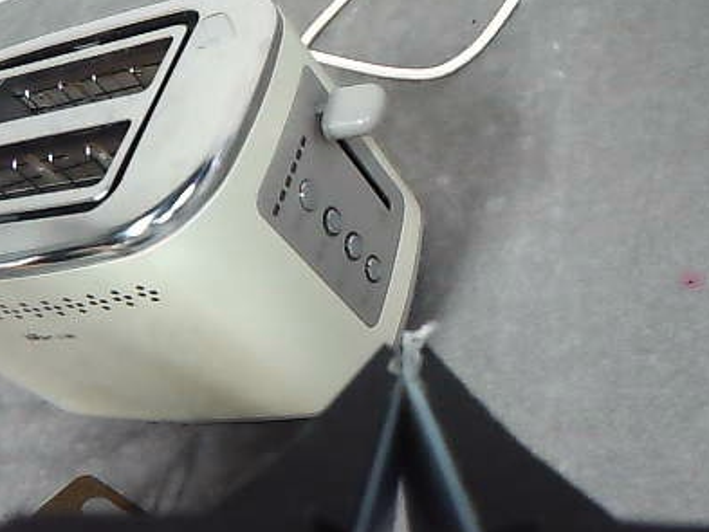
the toaster at pixel column 141, row 208 lateral offset from jaws (centimetres) = left by 10.1
tool tip to the toaster at pixel column 141, row 208 along axis (centimetres) = 16.7
